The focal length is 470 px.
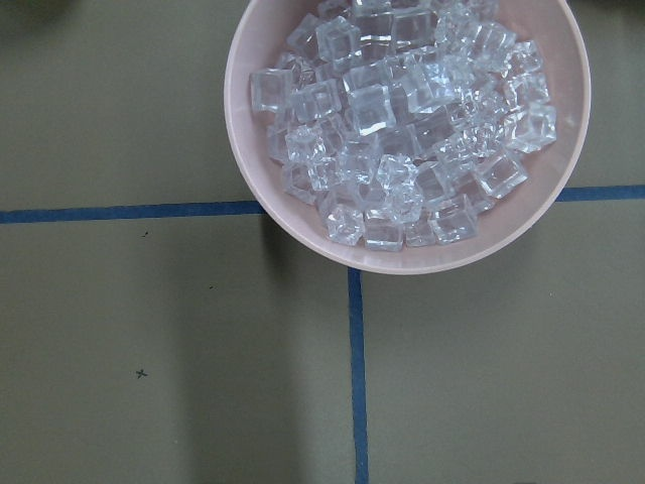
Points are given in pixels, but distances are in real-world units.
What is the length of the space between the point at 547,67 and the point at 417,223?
0.122m

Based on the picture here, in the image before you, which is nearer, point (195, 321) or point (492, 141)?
point (492, 141)

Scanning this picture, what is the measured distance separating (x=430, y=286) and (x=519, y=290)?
66 mm

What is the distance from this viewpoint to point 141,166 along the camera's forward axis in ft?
1.187

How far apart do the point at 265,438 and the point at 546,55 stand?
32.6 centimetres

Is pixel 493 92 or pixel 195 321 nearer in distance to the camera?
pixel 493 92

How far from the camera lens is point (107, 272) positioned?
1.188ft

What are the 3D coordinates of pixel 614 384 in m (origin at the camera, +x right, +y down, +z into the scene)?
(0.217, 0.108, 0.346)

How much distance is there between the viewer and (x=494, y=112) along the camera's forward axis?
0.294 m

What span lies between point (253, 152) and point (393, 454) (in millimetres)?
245

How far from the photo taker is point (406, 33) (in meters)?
0.294

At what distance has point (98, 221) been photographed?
0.363m

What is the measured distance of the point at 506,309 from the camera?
34.9 centimetres

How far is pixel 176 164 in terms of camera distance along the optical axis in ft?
1.183

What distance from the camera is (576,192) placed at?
1.143 ft

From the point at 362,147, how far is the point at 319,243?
68 mm

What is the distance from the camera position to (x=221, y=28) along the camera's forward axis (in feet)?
1.183

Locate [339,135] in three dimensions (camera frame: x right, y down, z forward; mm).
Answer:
(10, -67, 298)

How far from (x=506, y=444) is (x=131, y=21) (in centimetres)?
43.3

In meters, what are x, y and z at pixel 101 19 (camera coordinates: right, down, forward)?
(-0.174, -0.173, 0.364)

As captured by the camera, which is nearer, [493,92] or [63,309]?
[493,92]
